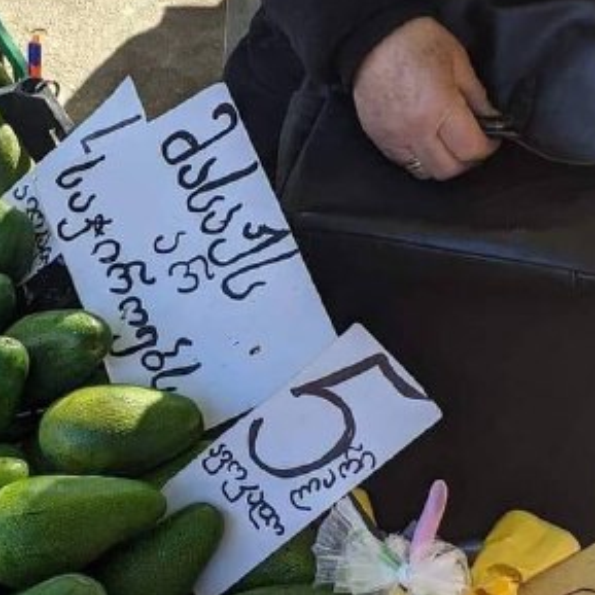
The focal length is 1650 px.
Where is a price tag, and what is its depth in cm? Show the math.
Location: (186, 254)
Opposite edges: (108, 122), (268, 394)
Size in pixels = √((268 - 108)² + (394 - 122)²) = 316 px
Real size ≈ 20.2 cm
Distance = focal length × real size / size in pixels = 1650 × 20.2 / 316 = 105.5 cm
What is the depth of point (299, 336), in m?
1.012
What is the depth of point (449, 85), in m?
1.016
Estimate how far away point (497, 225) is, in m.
1.003
